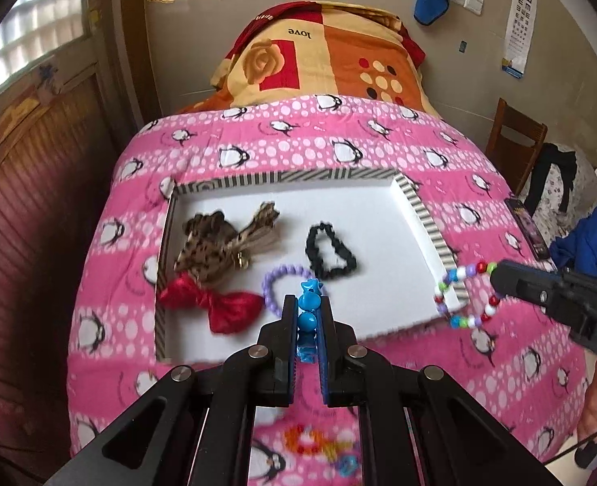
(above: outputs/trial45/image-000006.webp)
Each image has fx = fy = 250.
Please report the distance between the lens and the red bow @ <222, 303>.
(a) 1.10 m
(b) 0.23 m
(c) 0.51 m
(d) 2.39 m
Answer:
b
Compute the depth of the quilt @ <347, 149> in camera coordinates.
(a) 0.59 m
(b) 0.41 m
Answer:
b
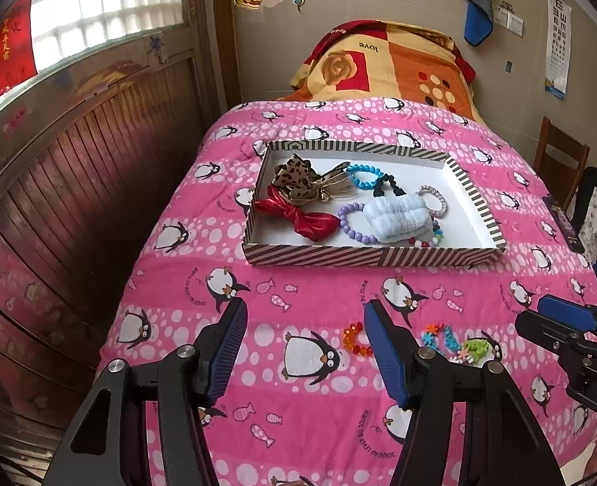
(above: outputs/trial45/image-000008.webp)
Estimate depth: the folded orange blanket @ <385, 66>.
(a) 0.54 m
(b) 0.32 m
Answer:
a
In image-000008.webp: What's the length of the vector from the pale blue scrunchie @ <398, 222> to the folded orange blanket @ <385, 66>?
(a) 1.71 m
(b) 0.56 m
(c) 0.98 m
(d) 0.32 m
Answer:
b
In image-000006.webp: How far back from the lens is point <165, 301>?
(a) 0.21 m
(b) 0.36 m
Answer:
a
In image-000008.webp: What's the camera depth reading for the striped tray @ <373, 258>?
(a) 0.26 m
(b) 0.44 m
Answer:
a
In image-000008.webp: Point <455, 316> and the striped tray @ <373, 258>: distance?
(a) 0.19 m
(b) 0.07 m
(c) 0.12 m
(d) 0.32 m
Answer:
c
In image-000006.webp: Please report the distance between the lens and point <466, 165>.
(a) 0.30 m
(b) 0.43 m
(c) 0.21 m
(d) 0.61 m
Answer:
b
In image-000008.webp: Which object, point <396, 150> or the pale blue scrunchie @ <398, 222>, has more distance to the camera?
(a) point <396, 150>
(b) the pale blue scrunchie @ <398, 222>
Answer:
a
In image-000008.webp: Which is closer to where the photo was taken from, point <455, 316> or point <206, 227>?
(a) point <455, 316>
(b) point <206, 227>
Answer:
a
